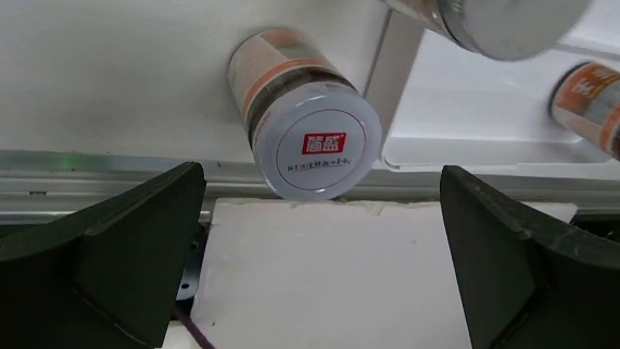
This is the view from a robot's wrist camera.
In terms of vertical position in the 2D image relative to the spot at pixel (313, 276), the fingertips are further up.
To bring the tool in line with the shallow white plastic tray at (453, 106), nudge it right.
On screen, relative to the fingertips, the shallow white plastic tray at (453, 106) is higher.
